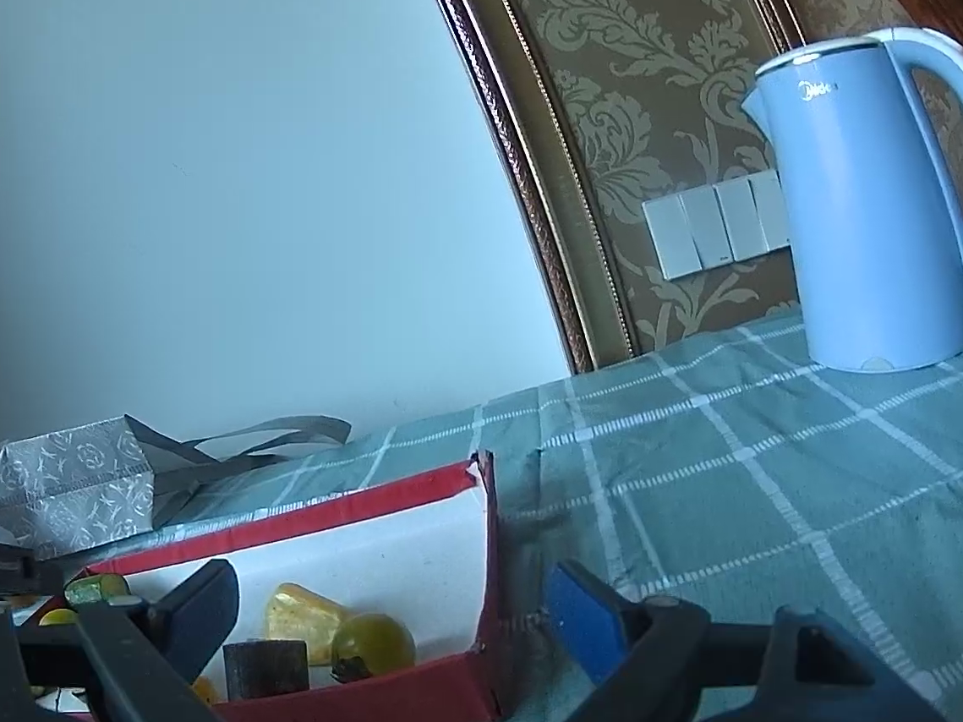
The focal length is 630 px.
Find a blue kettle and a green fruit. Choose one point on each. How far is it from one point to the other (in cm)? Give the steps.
Blue kettle: at (887, 254), depth ≈ 31.7 cm
Green fruit: at (365, 647), depth ≈ 23.6 cm
Difference in the image plane ≈ 39.8 cm
Depth difference = 31.7 − 23.6 = 8.1 cm
Distance = √(difference in the image plane² + depth difference²) = √(39.8² + 8.1²) = 40.6 cm
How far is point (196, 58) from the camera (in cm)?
74.1
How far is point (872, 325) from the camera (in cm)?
33.8
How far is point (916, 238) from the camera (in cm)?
30.3
